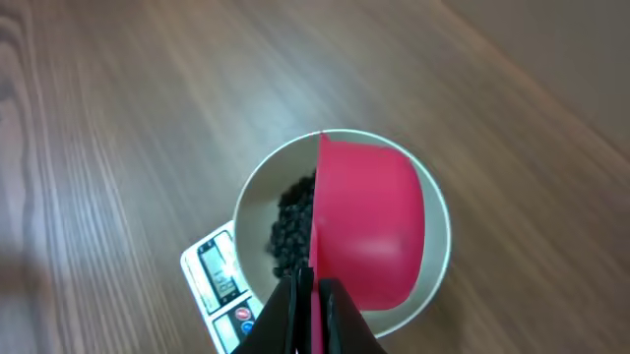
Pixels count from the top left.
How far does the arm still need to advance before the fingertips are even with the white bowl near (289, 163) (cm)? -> Around 20.0 cm to go.
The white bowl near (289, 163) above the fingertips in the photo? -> Yes.
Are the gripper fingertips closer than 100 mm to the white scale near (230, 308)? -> no
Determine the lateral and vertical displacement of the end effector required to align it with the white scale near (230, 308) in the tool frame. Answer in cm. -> Go 8.0 cm left and 17.6 cm down.
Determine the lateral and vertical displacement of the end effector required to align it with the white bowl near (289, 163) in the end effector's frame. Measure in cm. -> Move 2.1 cm left and 4.0 cm down.
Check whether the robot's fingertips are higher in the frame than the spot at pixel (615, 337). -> Yes.
